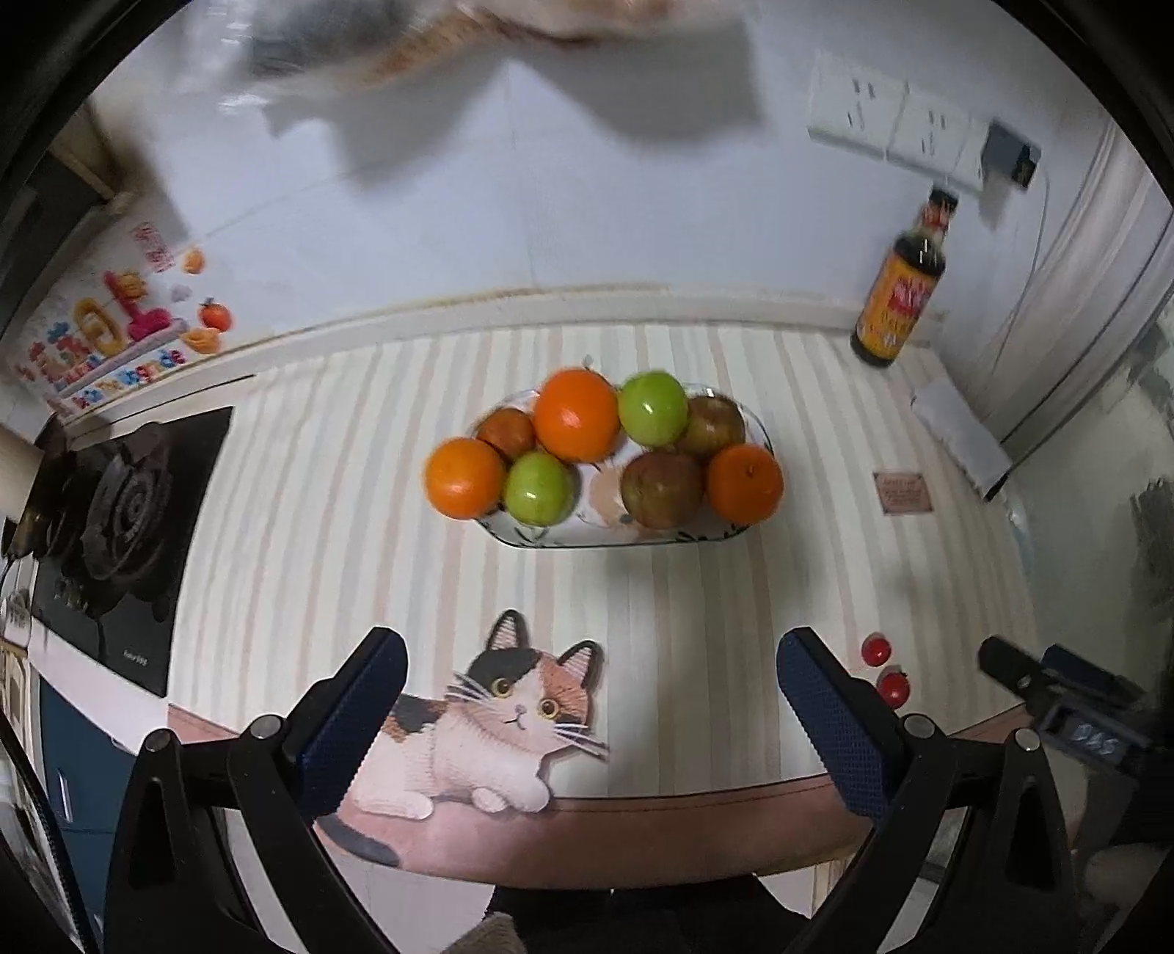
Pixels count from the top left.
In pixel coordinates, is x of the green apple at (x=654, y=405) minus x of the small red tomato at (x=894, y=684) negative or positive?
Negative.
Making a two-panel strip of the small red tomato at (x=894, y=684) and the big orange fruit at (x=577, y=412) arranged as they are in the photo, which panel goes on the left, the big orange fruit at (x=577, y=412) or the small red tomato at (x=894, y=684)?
The big orange fruit.
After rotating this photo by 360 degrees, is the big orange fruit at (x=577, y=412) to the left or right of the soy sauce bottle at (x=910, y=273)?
Left.
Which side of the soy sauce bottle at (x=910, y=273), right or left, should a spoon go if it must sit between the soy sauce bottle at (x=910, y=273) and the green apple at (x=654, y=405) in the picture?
Left.
